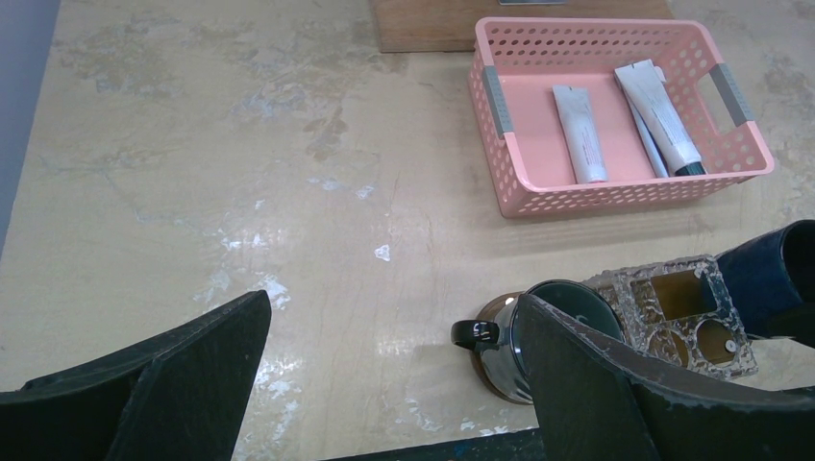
How far forward of the tool tip is the dark blue mug at (768, 266), along the tool axis? Round it. Spell it out.
Twelve centimetres
How far sideways must you move the gripper to be aligned with the dark blue mug at (768, 266)? Round it. Spell it out.
Twenty-nine centimetres to the right
